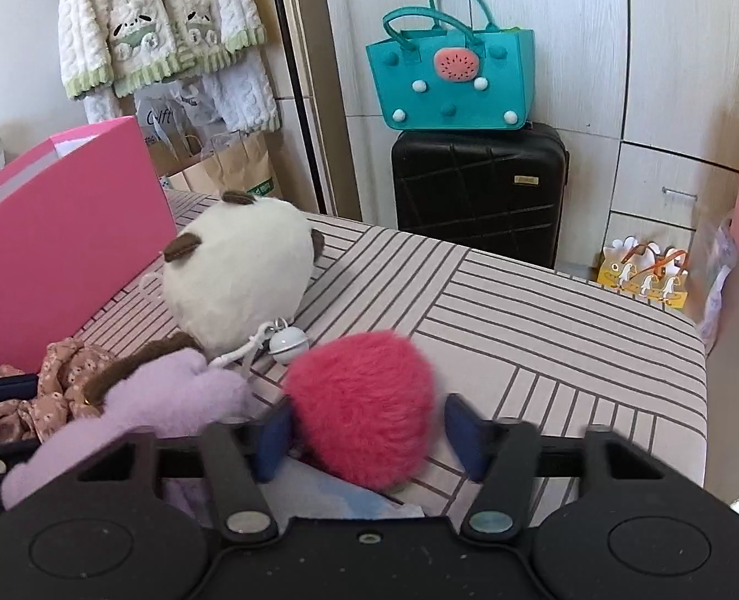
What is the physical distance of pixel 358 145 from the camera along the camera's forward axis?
1020 millimetres

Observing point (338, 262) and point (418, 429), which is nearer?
point (418, 429)

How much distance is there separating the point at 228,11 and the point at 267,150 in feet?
1.568

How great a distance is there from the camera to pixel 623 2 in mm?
526

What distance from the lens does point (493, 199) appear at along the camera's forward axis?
733 millimetres

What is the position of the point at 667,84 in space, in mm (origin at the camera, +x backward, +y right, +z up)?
(-591, 611, 450)

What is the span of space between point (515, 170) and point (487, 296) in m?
0.563

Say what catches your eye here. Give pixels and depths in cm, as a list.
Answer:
- black suitcase [479,195]: 73.8 cm
- cream cardigan [155,7]: 68.8 cm
- teal bag [452,79]: 64.3 cm
- striped bed [540,327]: 18.6 cm
- red fluffy plush [364,409]: 12.8 cm

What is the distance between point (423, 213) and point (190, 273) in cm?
69.6

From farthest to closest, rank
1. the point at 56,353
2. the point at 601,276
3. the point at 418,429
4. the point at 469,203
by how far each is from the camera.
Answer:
the point at 601,276 > the point at 469,203 > the point at 56,353 > the point at 418,429

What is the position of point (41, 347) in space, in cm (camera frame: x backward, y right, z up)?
(-20.2, -21.3, -2.9)

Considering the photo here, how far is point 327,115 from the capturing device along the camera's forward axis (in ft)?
3.743

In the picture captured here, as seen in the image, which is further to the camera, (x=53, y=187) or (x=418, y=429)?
(x=53, y=187)

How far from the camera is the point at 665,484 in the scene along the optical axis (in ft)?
0.194

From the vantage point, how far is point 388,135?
0.967 m

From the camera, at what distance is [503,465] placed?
0.079m

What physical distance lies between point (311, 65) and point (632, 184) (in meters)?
0.904

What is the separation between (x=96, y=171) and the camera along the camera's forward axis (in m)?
0.214
